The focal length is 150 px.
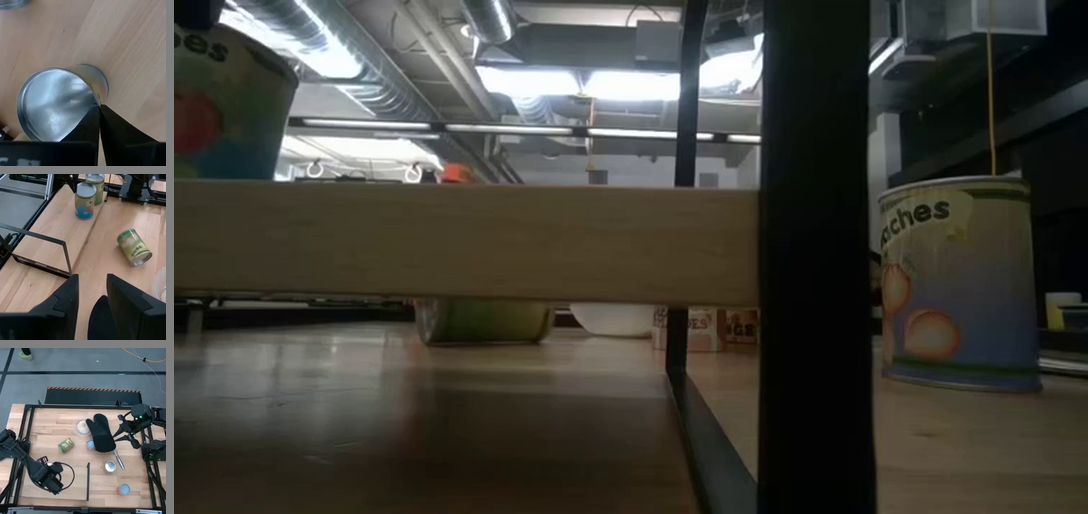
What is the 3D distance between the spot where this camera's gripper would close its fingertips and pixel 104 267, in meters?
0.369

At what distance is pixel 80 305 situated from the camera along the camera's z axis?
1.342 ft

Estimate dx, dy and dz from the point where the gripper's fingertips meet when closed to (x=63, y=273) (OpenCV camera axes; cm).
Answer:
(-6.5, 2.9, 32.3)

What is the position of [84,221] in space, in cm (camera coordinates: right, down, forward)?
(0.7, -12.6, 52.6)

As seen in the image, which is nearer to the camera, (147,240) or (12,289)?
(12,289)

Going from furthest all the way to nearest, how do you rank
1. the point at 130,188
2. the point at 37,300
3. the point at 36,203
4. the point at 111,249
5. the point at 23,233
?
the point at 36,203 > the point at 130,188 > the point at 111,249 > the point at 37,300 > the point at 23,233

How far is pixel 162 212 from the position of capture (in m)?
0.609

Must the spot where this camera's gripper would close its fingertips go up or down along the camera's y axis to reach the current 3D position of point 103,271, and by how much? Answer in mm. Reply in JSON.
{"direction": "down", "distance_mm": 27}

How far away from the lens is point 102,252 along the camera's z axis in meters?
0.505

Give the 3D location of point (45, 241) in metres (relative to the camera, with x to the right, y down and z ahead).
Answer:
(-0.120, -0.049, 0.476)

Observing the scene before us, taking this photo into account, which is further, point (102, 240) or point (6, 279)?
point (102, 240)

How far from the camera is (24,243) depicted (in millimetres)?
472

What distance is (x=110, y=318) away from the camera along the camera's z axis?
30.7 cm

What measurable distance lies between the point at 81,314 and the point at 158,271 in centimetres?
24.5

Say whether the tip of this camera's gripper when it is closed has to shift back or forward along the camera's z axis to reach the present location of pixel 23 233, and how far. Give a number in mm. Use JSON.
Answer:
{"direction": "forward", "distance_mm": 209}

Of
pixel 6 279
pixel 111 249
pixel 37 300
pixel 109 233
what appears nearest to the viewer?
pixel 37 300

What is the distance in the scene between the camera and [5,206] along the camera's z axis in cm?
190.0

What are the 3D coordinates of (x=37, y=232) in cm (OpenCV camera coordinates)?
(-15.3, -8.3, 50.1)

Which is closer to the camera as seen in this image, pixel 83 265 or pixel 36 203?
pixel 83 265

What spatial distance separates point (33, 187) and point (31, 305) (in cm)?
211.0

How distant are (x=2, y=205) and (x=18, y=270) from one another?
1830 mm

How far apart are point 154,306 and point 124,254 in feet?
1.485

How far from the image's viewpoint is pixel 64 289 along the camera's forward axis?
77 millimetres

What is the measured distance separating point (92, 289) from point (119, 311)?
35.8 cm

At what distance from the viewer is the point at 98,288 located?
436mm

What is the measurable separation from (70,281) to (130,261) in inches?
15.40

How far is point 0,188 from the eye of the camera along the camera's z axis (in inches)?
84.25
